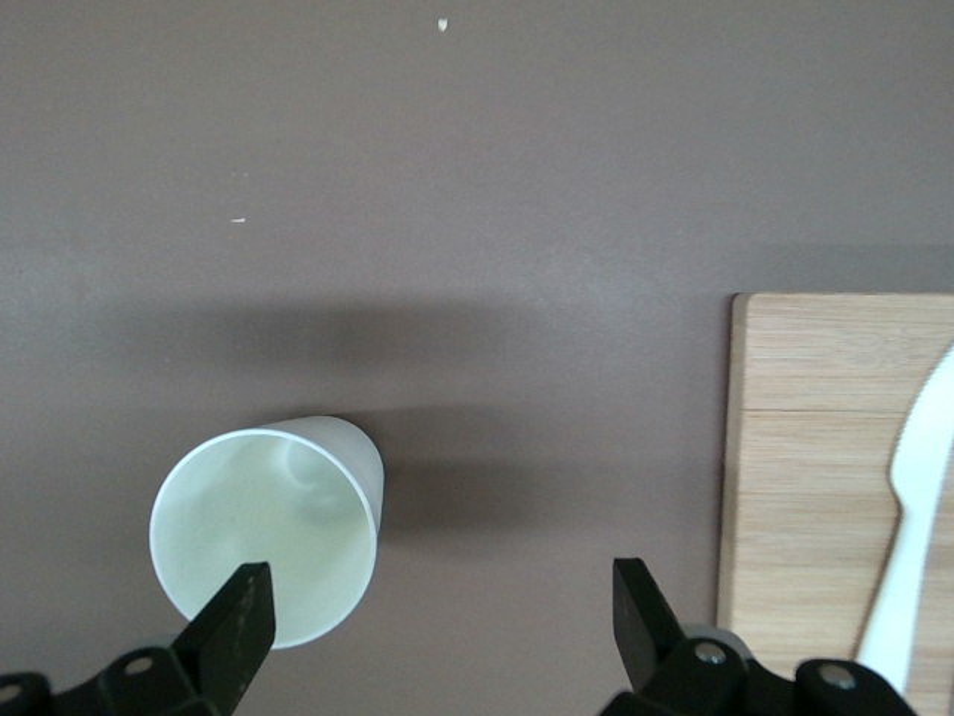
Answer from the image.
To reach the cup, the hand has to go left.
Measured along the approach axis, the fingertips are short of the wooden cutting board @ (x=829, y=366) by 94 mm.
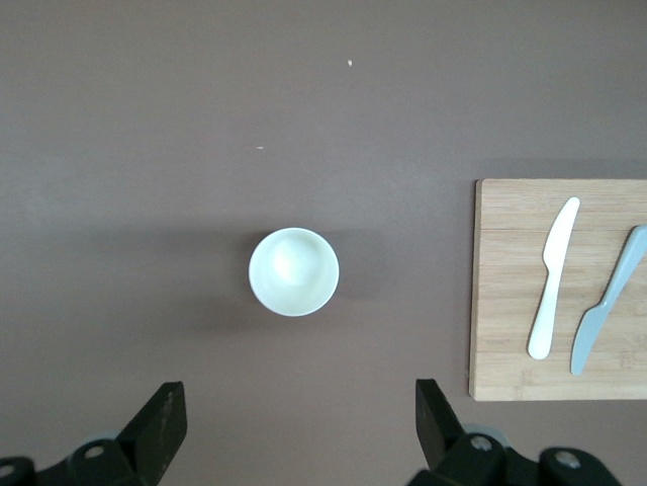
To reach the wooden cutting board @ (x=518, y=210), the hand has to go right.
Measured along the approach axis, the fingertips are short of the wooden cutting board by 246 mm.
